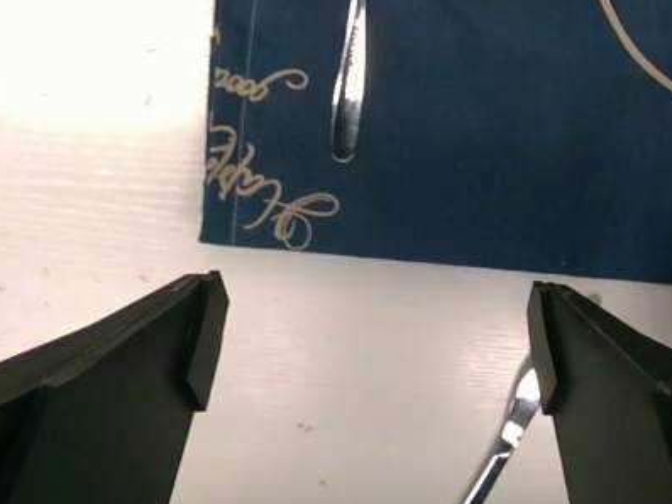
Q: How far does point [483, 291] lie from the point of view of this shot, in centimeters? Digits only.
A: 40.0
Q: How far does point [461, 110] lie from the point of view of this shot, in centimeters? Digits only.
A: 36.9
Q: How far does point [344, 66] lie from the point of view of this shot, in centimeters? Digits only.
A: 35.9
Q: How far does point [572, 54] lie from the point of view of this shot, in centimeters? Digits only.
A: 36.4
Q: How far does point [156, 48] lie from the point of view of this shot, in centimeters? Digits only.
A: 35.3
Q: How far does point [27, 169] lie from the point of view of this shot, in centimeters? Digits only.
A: 36.7
